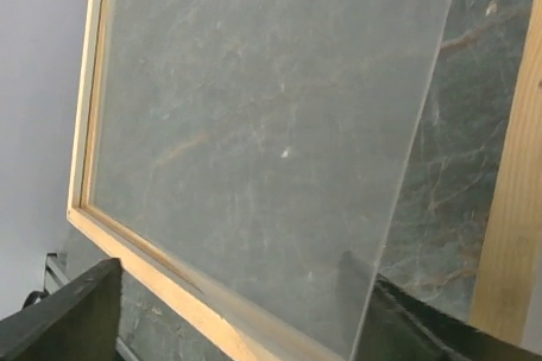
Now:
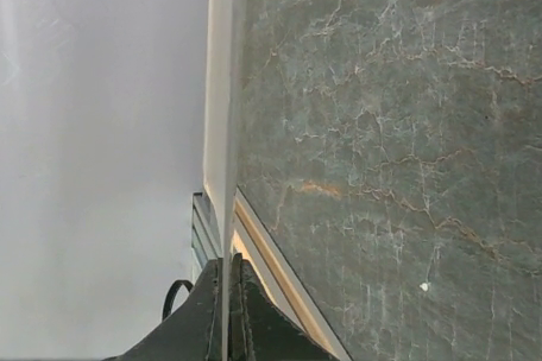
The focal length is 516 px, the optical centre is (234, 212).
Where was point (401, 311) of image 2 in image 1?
[266, 192]
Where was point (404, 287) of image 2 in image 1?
[268, 168]
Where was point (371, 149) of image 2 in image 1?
[233, 77]
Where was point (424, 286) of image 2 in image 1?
[285, 153]
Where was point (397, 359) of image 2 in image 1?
[266, 239]
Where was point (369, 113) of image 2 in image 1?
[230, 51]
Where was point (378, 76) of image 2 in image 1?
[237, 19]
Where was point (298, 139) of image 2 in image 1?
[166, 116]
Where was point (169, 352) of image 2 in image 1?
on the gripper
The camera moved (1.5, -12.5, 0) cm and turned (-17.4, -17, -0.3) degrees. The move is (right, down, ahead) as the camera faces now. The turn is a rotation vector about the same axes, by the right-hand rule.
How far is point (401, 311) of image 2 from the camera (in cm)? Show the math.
In image 1: (266, 192)
Lens distortion: small
Corrected for the turn = (266, 192) rotated by (17.4, 17, 0.3) degrees = (437, 20)
Shift in y = 20 − 311 = -291 px
Pixels from centre = 20 − 212 = -192 px
Depth = (focal length × move down − pixels from centre × move ahead) ÷ shift = (516 × (-12.5) − (-192) × 0) ÷ (-291) = (-6450 − 0) ÷ (-291) = -6450 ÷ (-291) = 22.2 cm
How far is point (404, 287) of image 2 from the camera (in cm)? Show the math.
In image 1: (268, 168)
Lens distortion: small
Corrected for the turn = (268, 168) rotated by (17.4, 17, 0.3) degrees = (441, -9)
Shift in y = -9 − 287 = -296 px
Pixels from centre = -9 − 212 = -221 px
Depth = (focal length × move down − pixels from centre × move ahead) ÷ shift = (516 × (-12.5) − (-221) × 0) ÷ (-296) = (-6450 − 0) ÷ (-296) = -6450 ÷ (-296) = 21.8 cm
